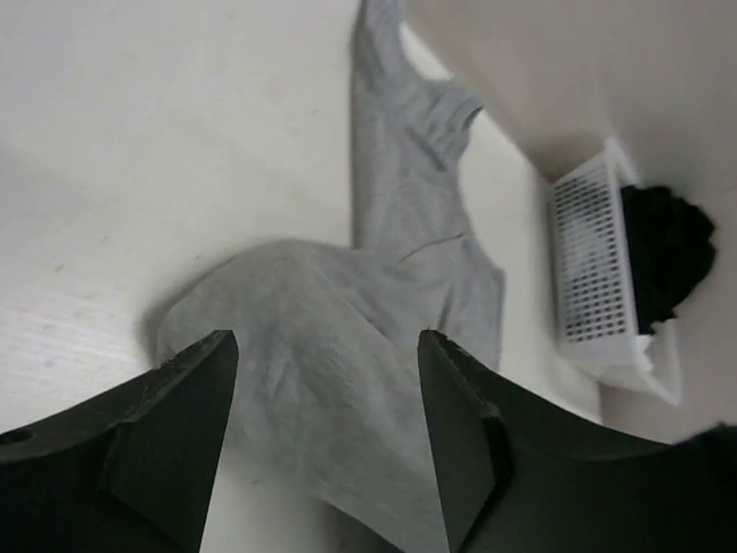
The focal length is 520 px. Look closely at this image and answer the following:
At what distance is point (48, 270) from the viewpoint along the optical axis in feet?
0.785

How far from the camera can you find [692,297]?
2.755 feet

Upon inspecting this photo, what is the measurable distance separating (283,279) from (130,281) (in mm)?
83

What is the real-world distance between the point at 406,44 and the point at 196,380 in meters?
0.540

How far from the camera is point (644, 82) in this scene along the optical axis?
2.167 ft

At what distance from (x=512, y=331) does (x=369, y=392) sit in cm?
37.2

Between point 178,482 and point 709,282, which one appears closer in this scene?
point 178,482

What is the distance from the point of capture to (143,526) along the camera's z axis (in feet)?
0.265

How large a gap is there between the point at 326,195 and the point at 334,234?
31 mm

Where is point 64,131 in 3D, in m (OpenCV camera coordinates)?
(-0.156, -0.075, 0.259)

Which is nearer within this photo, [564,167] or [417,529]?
[417,529]

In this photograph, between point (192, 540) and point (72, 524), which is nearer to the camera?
point (72, 524)

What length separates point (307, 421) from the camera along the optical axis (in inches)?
11.18

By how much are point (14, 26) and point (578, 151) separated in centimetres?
72.1

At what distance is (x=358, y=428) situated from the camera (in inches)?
11.14

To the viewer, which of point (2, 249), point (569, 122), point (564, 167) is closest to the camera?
point (2, 249)

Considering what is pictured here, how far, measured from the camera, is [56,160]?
253 millimetres

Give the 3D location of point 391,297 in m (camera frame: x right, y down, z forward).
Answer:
(0.020, 0.018, 0.447)

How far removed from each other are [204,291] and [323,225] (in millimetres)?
137

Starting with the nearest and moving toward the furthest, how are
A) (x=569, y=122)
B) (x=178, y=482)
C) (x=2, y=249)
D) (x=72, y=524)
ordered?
(x=72, y=524) < (x=178, y=482) < (x=2, y=249) < (x=569, y=122)

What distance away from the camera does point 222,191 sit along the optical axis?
0.330 m

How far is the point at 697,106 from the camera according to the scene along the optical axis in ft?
2.262

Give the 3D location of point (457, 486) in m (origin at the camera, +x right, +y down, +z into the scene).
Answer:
(0.017, 0.041, 0.101)
